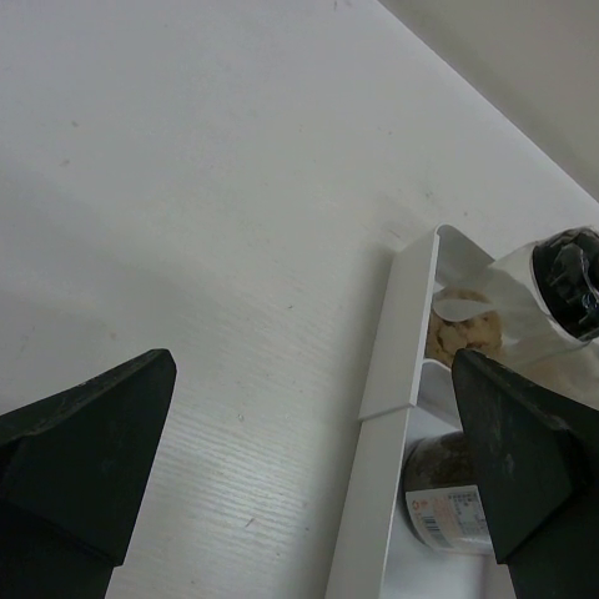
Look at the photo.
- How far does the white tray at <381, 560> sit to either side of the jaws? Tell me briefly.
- 2.7 centimeters to the right, more or less.
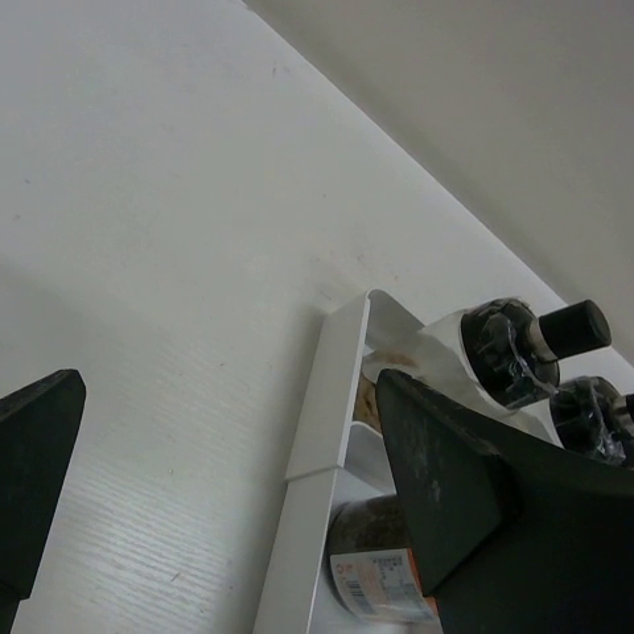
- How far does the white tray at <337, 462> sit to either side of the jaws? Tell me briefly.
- 5.0 centimeters to the right, more or less.
